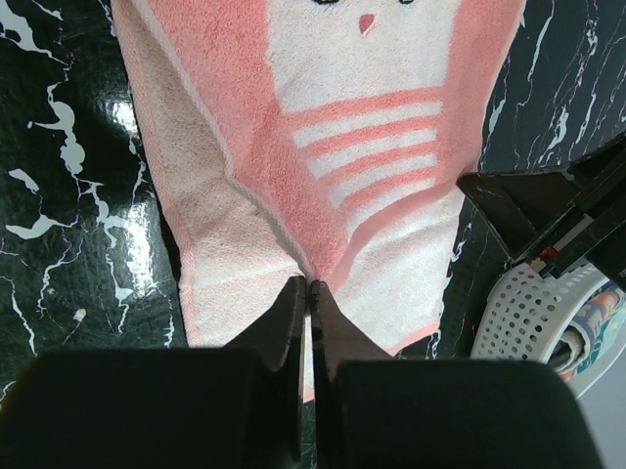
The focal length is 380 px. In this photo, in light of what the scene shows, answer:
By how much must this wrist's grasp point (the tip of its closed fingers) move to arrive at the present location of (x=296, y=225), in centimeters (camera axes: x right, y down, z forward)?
(-0.8, -2.7, 7.3)

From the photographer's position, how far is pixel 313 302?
11.4 centimetres

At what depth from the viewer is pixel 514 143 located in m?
0.34

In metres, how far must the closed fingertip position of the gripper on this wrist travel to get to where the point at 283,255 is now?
0.08

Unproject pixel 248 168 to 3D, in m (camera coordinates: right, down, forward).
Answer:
(-0.033, -0.035, 0.193)

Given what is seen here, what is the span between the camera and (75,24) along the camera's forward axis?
13.9 cm

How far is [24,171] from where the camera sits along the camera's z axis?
0.484 ft

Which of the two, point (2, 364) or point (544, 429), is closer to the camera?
point (544, 429)

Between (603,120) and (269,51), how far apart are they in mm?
440

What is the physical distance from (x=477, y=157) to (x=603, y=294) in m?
0.23

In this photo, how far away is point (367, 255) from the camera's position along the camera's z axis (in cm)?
27.4

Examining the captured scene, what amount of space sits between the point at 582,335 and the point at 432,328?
0.15 m

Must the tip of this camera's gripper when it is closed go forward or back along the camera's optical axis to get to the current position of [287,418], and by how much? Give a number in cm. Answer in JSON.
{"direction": "back", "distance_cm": 9.0}

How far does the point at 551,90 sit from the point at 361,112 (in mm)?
234

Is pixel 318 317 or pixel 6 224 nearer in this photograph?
pixel 318 317

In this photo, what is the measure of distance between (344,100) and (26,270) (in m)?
0.17

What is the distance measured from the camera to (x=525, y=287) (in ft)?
1.31

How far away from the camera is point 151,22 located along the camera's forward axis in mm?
148

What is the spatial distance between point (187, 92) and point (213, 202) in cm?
5.3

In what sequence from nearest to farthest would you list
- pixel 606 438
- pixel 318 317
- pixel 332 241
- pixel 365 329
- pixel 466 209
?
pixel 318 317, pixel 332 241, pixel 365 329, pixel 466 209, pixel 606 438

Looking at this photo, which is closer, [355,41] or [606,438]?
[355,41]

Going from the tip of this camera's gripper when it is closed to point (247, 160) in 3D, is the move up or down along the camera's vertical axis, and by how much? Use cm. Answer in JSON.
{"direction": "up", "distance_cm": 5.8}

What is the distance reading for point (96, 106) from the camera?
15.3 cm

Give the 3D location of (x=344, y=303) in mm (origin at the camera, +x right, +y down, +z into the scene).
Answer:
(22, 48, 281)

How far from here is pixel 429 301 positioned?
0.35m

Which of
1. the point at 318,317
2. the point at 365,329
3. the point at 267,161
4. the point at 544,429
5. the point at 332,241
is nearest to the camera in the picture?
the point at 544,429

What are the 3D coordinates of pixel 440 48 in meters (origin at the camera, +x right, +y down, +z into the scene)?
(0.077, -0.117, 0.232)
